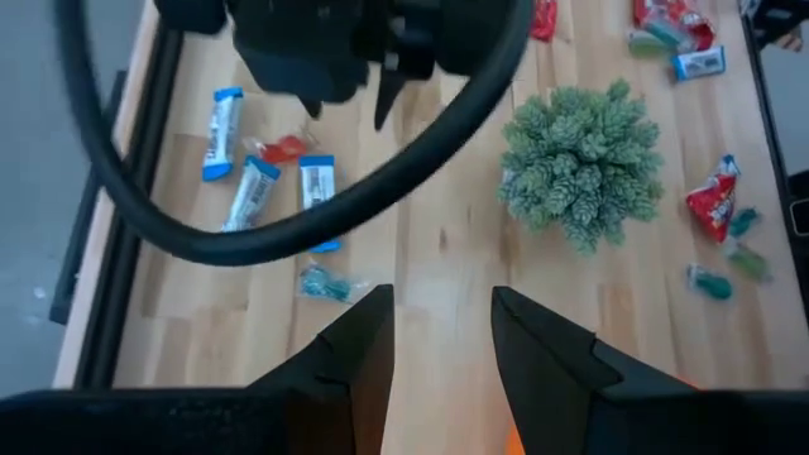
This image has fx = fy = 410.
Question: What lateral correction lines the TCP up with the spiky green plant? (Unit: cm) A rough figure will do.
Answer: 13 centimetres right.

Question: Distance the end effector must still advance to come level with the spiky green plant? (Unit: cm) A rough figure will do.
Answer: Roughly 24 centimetres.

